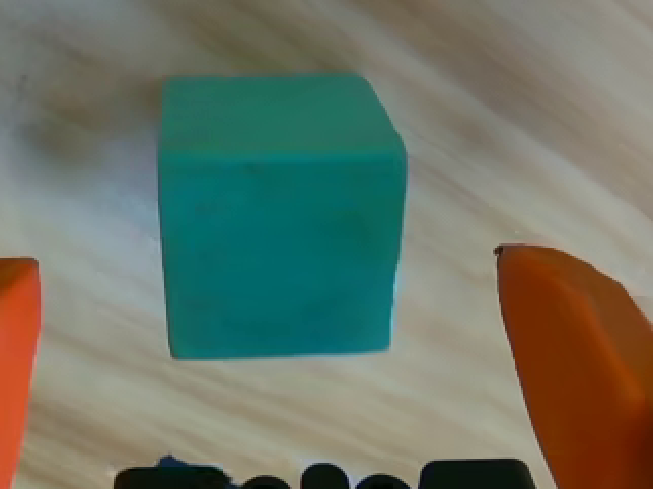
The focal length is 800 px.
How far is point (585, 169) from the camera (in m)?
0.173
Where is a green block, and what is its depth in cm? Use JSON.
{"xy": [284, 171], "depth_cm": 12.7}
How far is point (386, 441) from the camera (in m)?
0.210
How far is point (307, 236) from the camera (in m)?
0.132
